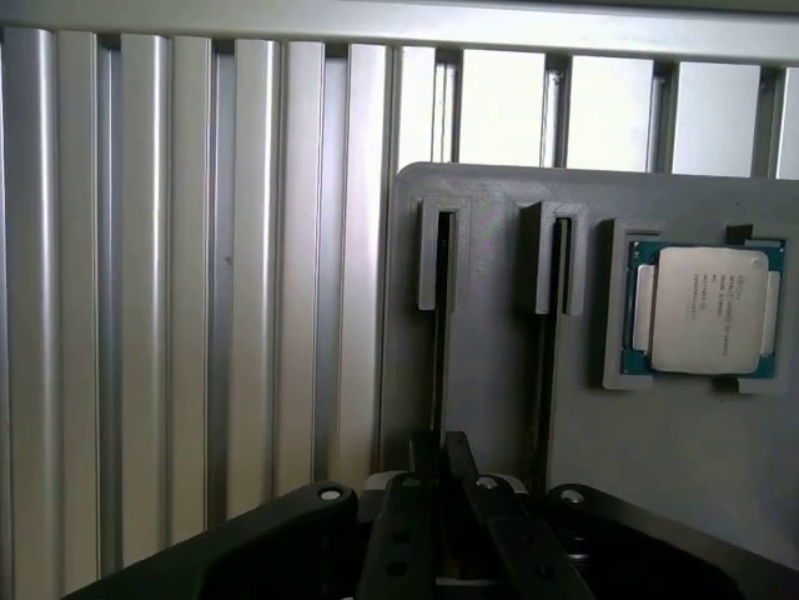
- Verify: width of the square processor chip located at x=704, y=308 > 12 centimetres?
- No.
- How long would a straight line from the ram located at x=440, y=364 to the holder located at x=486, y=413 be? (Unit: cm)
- Around 2.6 centimetres.
